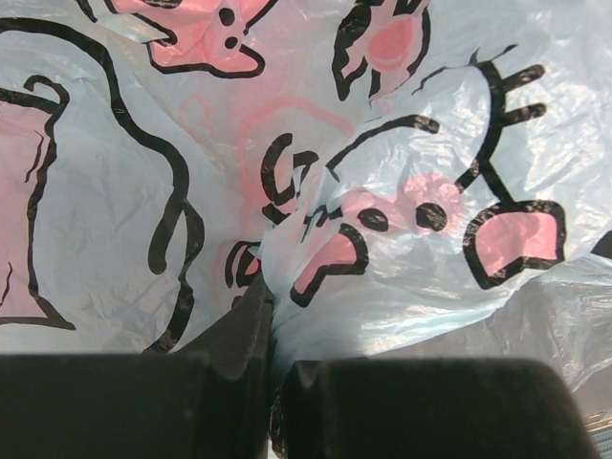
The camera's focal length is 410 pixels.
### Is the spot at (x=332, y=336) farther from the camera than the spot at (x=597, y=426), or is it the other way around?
the spot at (x=597, y=426)

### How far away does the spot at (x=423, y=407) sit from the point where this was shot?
3.2 cm

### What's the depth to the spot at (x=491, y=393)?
3.3 cm

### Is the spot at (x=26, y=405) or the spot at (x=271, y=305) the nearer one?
the spot at (x=26, y=405)

